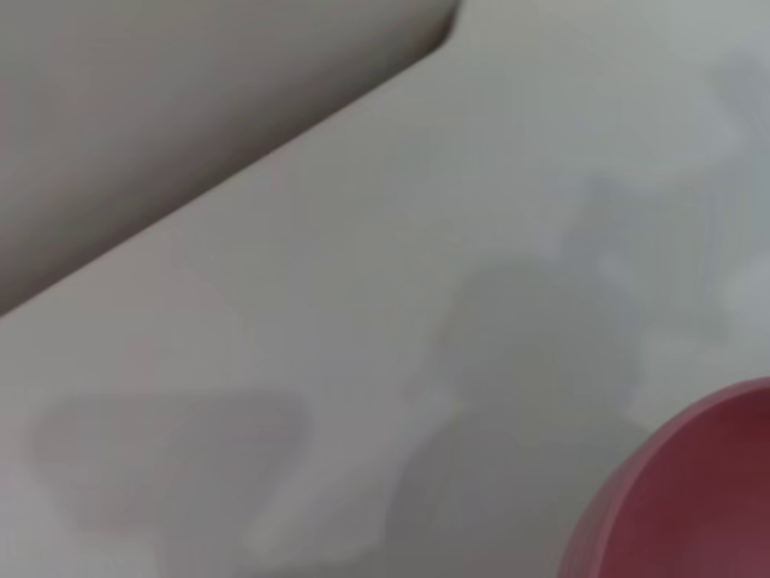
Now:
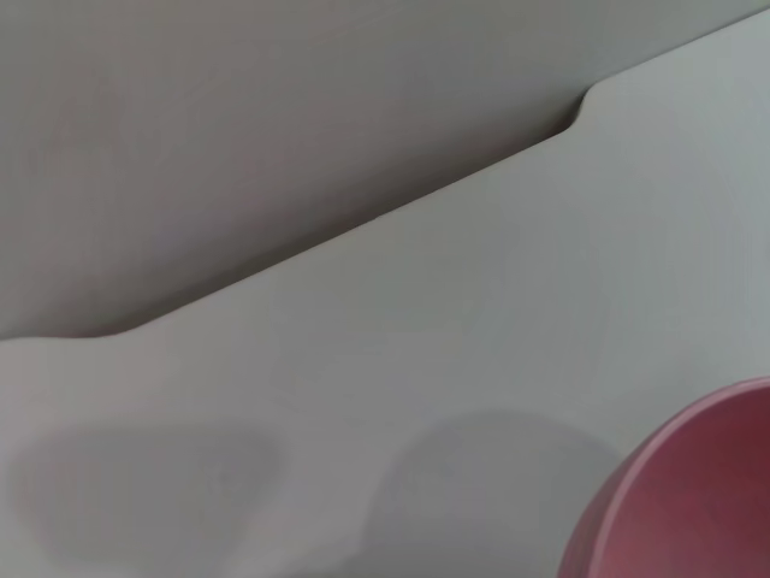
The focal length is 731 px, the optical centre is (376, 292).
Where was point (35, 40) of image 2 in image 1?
out of view
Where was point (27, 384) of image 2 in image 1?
out of view
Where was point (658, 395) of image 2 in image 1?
[563, 328]
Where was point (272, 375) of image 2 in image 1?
[143, 366]
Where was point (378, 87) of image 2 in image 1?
[219, 30]
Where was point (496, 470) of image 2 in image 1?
[393, 434]
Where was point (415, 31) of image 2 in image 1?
out of view
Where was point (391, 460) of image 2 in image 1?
[279, 441]
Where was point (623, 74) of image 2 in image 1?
out of view
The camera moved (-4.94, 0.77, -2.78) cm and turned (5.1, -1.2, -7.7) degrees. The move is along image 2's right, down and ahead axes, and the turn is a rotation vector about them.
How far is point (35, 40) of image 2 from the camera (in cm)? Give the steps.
In image 1: out of view, so can't triangulate
Depth by eye ≈ 24.0 cm
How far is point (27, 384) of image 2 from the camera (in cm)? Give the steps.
In image 1: out of view, so can't triangulate
Depth by eye ≈ 32.0 cm
